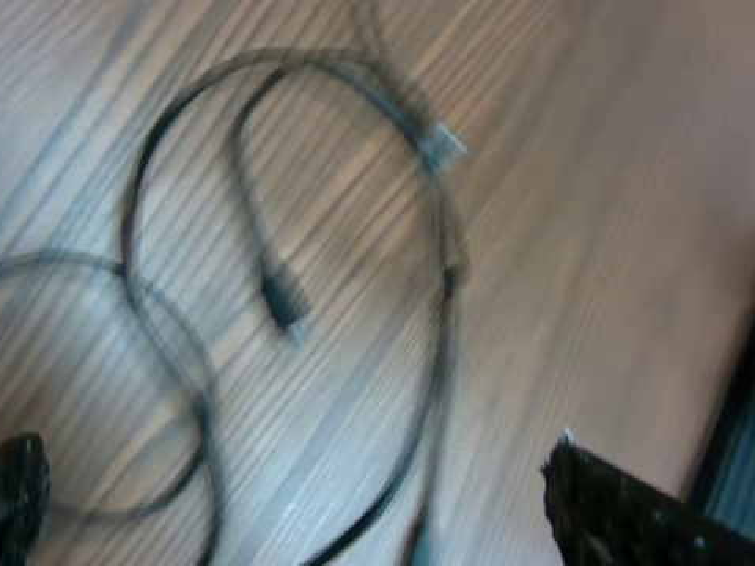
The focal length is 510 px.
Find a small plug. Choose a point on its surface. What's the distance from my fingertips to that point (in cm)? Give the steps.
Where the fingertips would meet: pixel (300, 464), depth: about 9.5 cm
Small plug: pixel (283, 296), depth: about 25.1 cm
Ahead = object depth - fingertip depth = 25.1 - 9.5 = 15.6 cm
Right of the fingertips: about -0.9 cm
Down from the fingertips: about -2.8 cm
Total distance = sqrt(ahead^2 + right^2 + down^2) = sqrt(15.6^2 + (-0.9)^2 + (-2.8)^2) = 15.9 cm
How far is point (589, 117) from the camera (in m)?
0.350
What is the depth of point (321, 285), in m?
0.259
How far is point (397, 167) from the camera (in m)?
0.281
